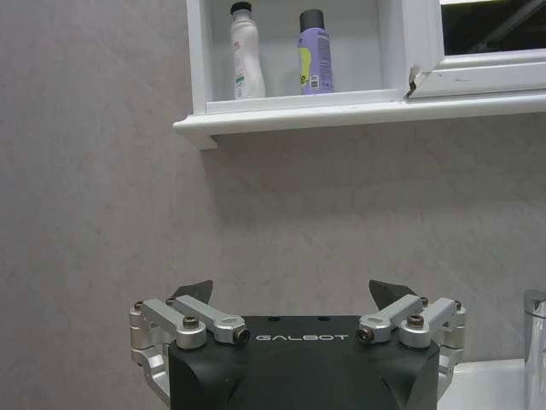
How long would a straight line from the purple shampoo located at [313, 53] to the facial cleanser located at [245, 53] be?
Around 10 cm.
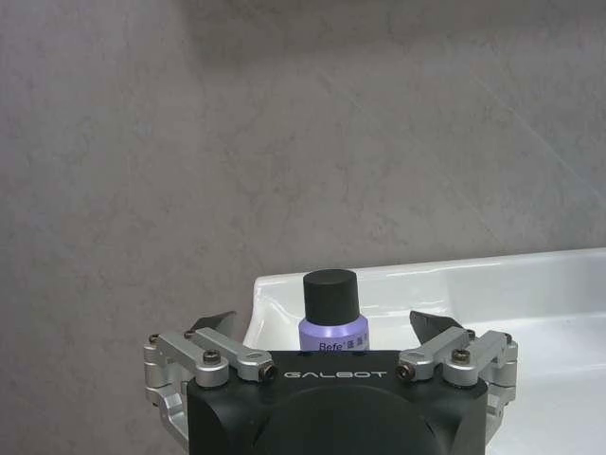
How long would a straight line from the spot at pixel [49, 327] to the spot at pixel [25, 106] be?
Around 28 cm.
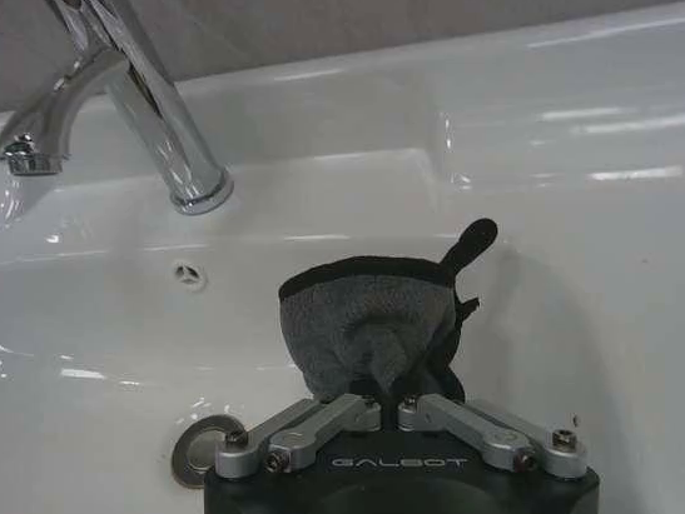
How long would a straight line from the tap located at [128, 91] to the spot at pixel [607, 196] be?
Around 30 cm.
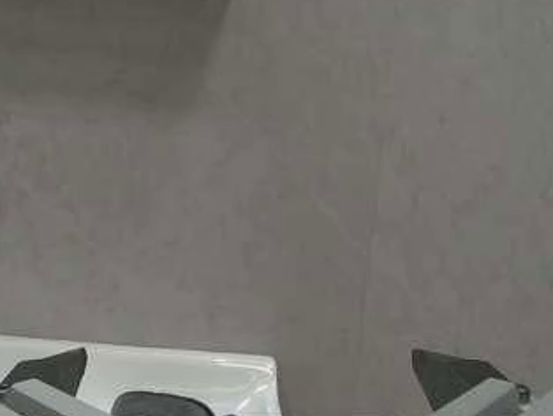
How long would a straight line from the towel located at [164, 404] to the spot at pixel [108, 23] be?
Around 37 cm.
